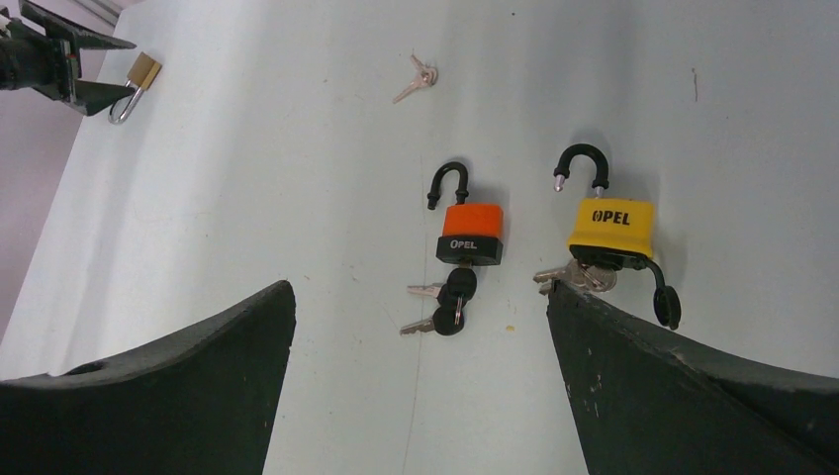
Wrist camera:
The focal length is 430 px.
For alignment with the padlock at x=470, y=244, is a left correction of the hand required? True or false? false
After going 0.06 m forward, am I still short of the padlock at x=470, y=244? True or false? true
